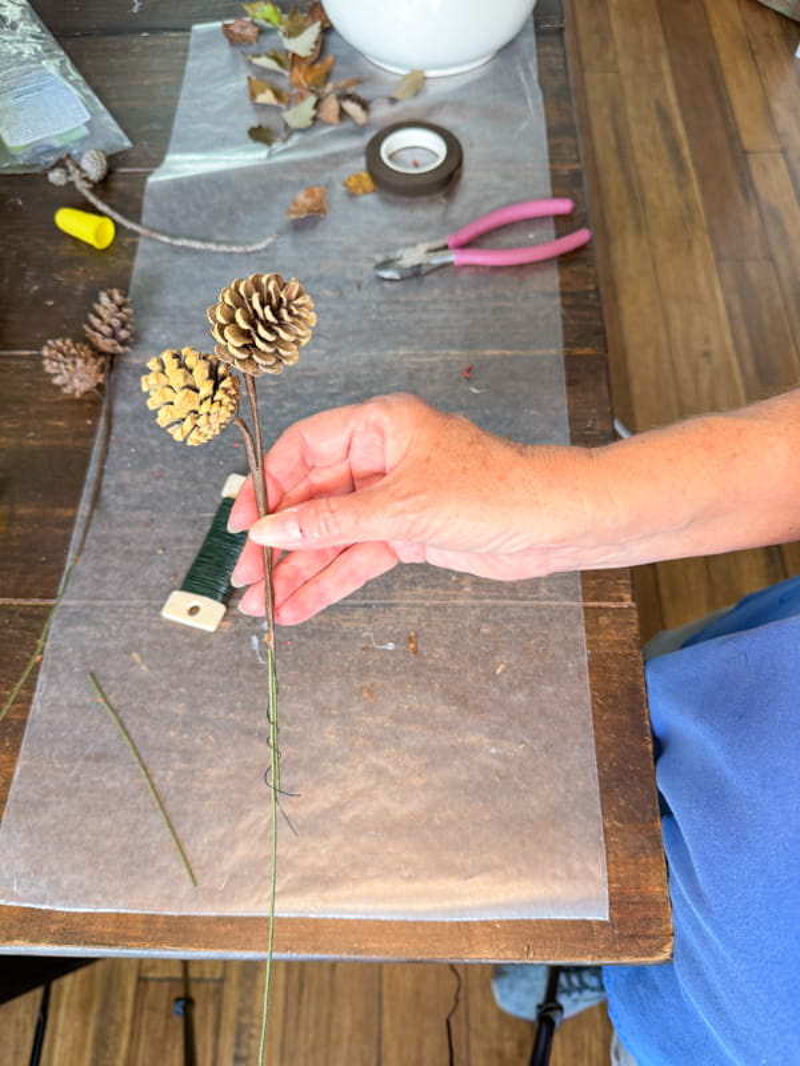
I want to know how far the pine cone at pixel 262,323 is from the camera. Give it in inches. In camera coordinates, the pine cone at pixel 262,323 has a depth of 22.0 inches.
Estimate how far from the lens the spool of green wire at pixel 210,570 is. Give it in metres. The spool of green wire at pixel 210,570 has a depth from the camera of 0.689 metres.
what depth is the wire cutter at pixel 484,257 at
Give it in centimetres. The wire cutter at pixel 484,257 has a depth from the camera of 77.7 centimetres.
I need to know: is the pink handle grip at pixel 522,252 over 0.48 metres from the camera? yes
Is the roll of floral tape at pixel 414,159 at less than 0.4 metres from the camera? no
